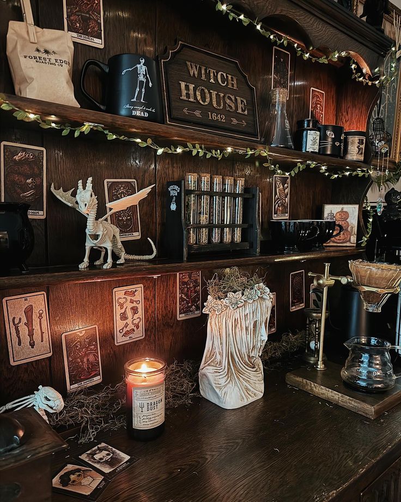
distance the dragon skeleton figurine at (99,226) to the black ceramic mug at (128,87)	10.0 inches.
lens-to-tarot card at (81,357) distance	40.7 inches.
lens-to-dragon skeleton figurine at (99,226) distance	37.4 inches.
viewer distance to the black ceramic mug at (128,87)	37.7 inches.
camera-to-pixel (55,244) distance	38.7 inches.
